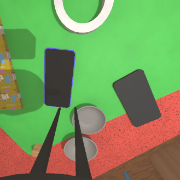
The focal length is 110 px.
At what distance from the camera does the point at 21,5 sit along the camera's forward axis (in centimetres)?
20.2

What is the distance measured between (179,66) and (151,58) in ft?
0.219

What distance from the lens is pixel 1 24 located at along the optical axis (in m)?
0.204

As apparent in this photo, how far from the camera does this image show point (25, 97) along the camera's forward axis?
0.264 meters

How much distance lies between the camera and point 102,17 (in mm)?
211

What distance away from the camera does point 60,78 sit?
9.94 inches

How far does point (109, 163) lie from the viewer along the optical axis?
380mm

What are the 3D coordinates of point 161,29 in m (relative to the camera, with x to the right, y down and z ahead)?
(0.141, -0.123, 0.257)

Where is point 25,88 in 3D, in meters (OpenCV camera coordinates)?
(-0.171, -0.004, 0.256)

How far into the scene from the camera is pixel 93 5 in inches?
8.81

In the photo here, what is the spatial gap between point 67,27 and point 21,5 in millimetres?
107

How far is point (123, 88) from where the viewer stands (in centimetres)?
28.2

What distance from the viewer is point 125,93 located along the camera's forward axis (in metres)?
0.287

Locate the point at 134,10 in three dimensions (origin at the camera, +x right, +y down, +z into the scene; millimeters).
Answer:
(83, -156, 238)
